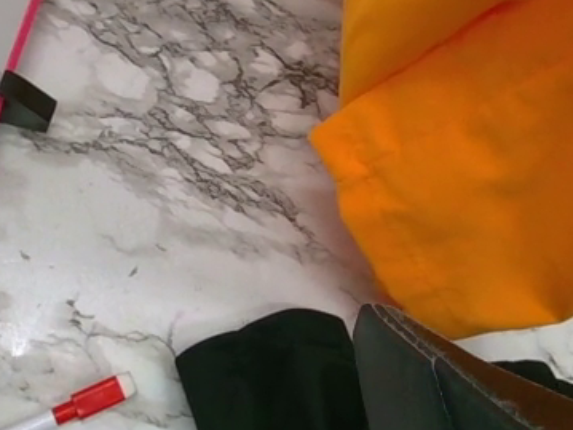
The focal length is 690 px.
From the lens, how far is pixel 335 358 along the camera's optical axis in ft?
1.127

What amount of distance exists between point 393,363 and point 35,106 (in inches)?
10.13

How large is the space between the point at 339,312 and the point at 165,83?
0.526 ft

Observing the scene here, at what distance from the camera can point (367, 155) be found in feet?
1.043

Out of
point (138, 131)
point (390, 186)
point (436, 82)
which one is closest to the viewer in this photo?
point (436, 82)

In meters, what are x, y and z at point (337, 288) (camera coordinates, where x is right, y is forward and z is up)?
(0.027, 0.387, -0.041)

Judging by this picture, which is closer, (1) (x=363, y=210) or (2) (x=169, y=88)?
(1) (x=363, y=210)

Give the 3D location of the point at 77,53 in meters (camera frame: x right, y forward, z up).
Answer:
(-0.117, 0.375, 0.090)

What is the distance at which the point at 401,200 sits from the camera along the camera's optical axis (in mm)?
316

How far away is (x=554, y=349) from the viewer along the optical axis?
1.391ft

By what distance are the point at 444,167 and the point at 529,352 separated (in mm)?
169

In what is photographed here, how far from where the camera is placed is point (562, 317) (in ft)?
1.054

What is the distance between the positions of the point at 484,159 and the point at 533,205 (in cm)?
2.7

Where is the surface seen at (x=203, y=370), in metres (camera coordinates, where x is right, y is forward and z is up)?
(-0.041, 0.330, -0.075)

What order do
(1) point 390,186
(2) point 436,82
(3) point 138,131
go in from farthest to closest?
1. (3) point 138,131
2. (1) point 390,186
3. (2) point 436,82

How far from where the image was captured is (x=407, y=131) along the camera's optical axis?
30.6 centimetres

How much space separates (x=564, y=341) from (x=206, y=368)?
8.78 inches

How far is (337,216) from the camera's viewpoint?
0.401 metres

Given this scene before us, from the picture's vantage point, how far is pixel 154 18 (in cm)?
40.0

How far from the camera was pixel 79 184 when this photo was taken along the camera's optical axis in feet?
1.157

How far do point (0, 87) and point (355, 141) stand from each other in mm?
168

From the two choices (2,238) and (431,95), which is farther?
(2,238)
